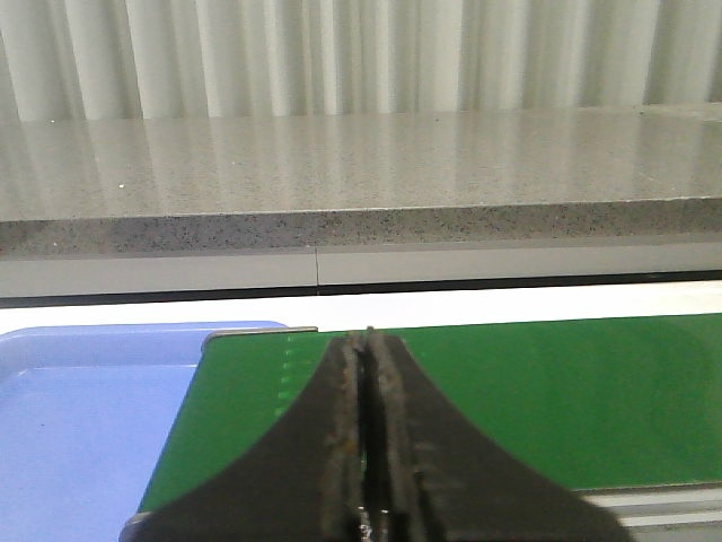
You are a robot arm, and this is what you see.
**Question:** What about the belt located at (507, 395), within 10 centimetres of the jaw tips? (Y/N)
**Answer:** N

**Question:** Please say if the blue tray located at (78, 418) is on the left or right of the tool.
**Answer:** The answer is left.

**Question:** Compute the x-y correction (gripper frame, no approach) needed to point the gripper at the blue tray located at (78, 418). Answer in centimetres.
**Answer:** The gripper should go 19.0 centimetres to the left and 17.1 centimetres down.

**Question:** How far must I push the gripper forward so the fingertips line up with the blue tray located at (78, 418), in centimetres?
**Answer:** 22.4 centimetres or so.

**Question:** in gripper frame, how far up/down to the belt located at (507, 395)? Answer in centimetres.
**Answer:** The up/down move of the end effector in its own frame that lines it up with the belt located at (507, 395) is 11.3 centimetres down.

